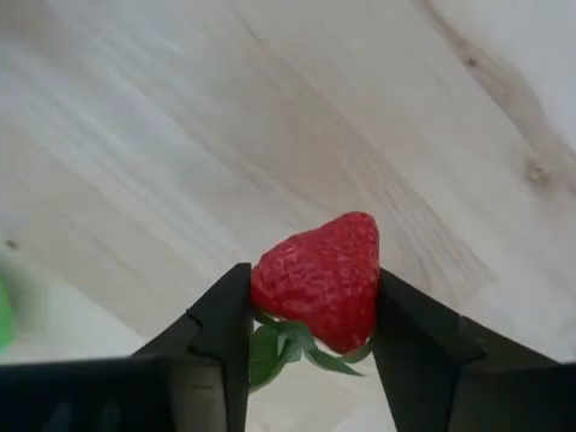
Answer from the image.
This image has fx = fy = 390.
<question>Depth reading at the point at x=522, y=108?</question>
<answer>6 in.</answer>
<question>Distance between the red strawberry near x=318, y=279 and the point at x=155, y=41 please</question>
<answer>5 in.</answer>
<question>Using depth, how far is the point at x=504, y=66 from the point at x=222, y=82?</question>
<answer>4 in.</answer>
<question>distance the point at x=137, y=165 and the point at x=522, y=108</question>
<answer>6 in.</answer>
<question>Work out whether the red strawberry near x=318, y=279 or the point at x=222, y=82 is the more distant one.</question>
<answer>The point at x=222, y=82.</answer>
